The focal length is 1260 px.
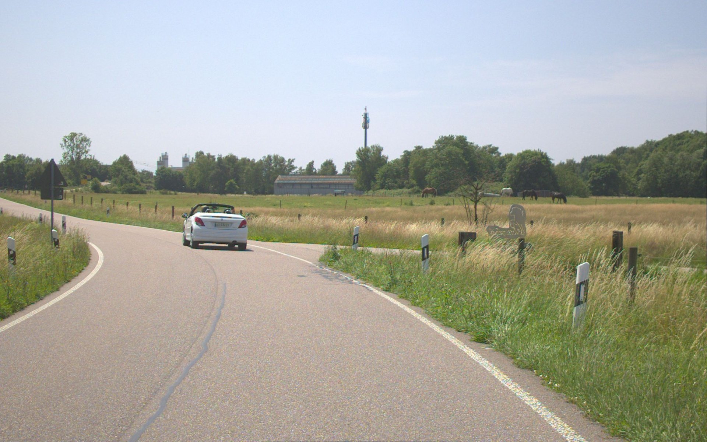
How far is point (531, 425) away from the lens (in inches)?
360

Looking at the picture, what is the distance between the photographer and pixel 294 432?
8.83m

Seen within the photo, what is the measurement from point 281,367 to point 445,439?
423 cm

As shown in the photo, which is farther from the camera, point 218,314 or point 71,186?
point 71,186

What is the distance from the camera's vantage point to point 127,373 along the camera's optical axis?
12.3 meters

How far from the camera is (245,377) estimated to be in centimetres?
1183

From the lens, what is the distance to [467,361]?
13.3 m

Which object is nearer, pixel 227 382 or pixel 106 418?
pixel 106 418

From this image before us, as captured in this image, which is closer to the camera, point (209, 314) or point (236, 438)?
point (236, 438)

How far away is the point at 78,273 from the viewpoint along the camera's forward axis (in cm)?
2706

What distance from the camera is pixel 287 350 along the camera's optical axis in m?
14.0

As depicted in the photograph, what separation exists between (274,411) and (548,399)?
241 centimetres

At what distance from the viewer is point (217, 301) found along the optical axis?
20995 mm

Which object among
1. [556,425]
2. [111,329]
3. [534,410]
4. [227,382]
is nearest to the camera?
[556,425]

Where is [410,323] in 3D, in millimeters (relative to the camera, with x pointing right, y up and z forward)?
(841, -1503, 17783)

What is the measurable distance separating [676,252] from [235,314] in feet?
80.2

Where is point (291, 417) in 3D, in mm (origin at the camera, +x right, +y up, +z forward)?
(-449, -1496, 9462)

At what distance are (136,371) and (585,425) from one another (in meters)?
5.06

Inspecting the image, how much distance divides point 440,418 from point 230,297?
12742 mm

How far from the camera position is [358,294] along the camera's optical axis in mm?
23759

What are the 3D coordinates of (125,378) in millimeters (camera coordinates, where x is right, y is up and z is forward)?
(-2119, -1507, 11816)

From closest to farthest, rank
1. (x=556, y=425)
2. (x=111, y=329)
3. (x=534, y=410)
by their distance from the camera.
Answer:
(x=556, y=425)
(x=534, y=410)
(x=111, y=329)

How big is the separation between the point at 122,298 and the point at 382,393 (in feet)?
40.3
